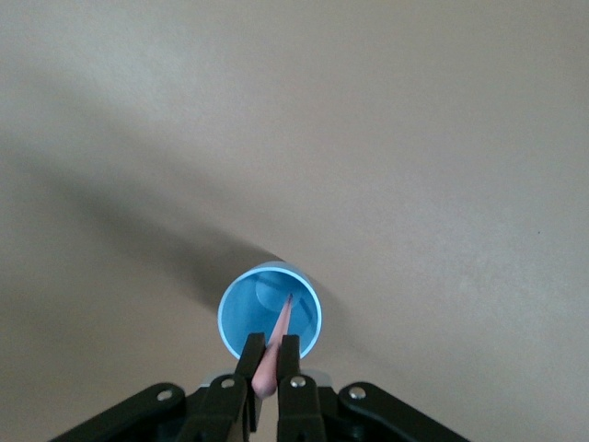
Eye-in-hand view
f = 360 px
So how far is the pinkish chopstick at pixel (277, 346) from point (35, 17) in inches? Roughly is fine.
The distance is about 17 inches.

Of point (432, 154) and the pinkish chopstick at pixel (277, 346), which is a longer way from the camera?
The farther one is point (432, 154).

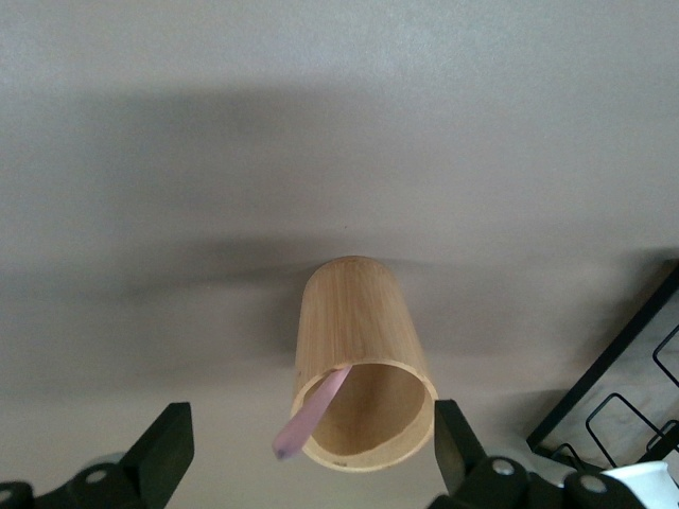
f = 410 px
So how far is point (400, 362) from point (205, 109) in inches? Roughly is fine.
The distance is about 8 inches.

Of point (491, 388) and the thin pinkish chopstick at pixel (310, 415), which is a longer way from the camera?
The farther one is point (491, 388).

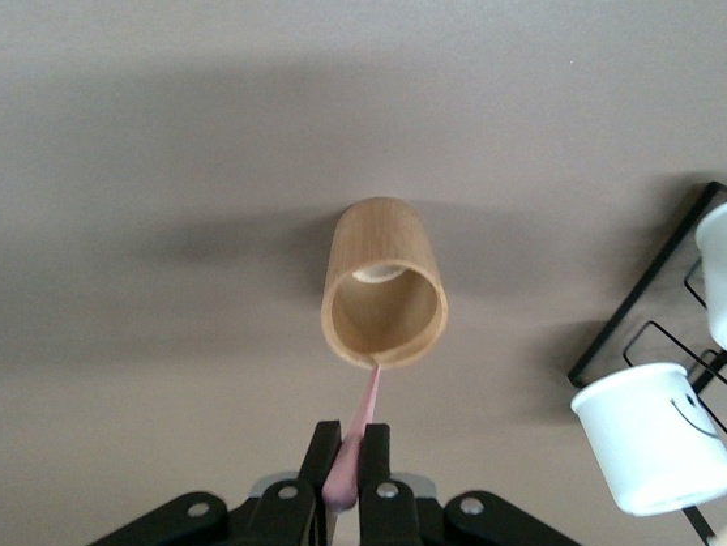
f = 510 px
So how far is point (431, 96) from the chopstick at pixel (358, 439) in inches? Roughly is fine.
The distance is about 12 inches.

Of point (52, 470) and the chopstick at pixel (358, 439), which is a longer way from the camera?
The farther one is point (52, 470).

